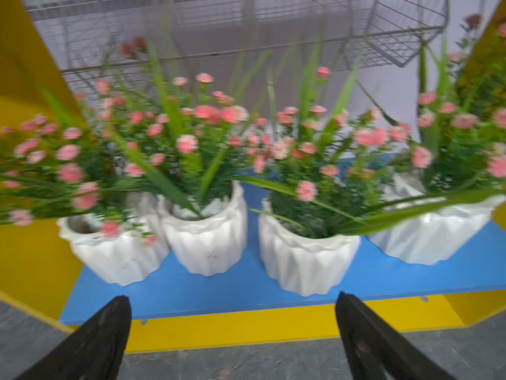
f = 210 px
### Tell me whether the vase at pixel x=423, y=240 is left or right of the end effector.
right

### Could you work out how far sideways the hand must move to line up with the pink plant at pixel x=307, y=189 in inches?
right: 2

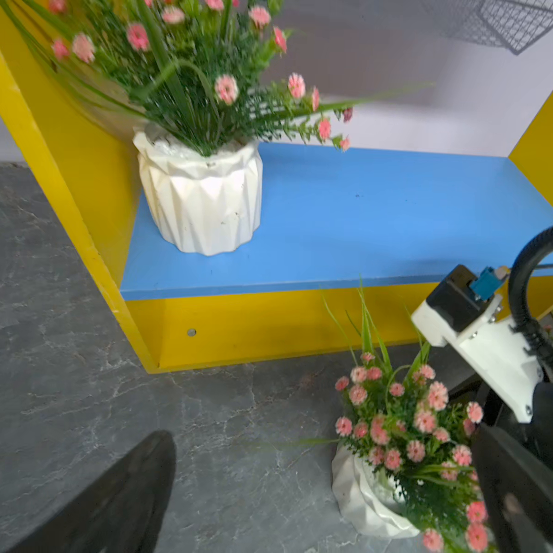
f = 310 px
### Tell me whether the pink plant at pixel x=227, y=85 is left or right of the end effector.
left

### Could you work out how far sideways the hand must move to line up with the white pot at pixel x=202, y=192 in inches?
left: 3

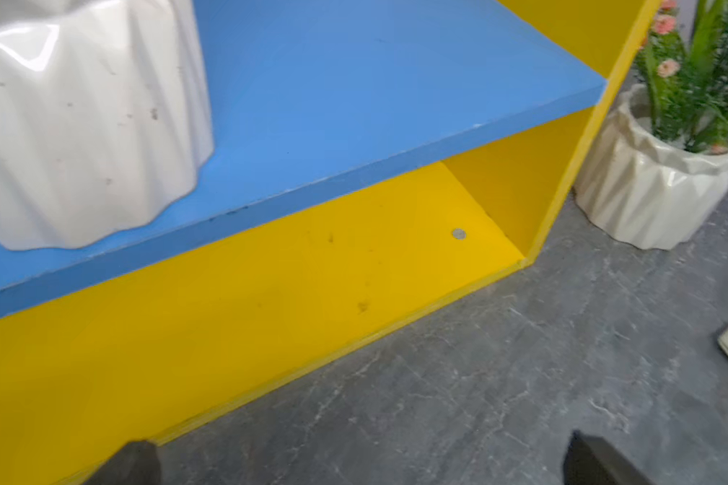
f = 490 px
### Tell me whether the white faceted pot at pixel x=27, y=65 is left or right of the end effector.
left

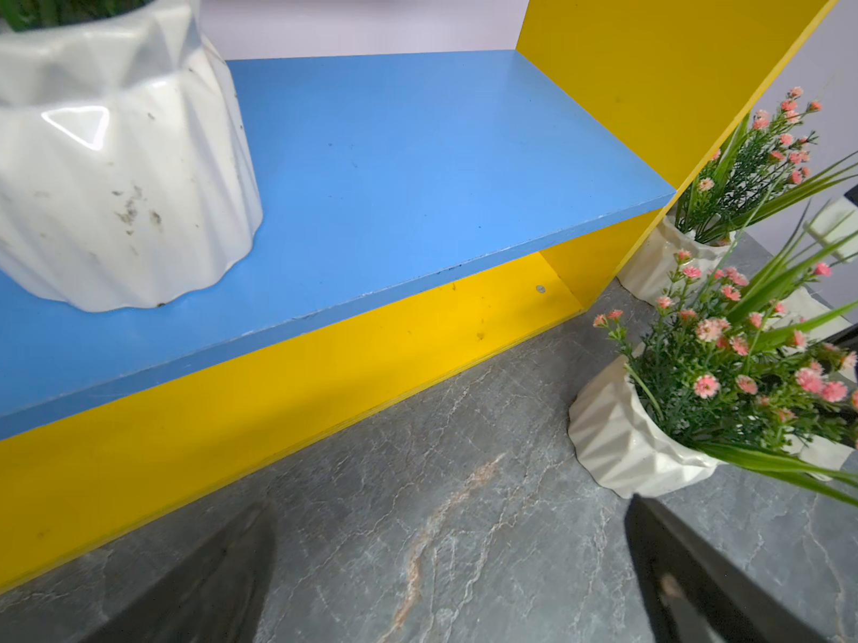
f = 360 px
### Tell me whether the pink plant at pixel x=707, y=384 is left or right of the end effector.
right

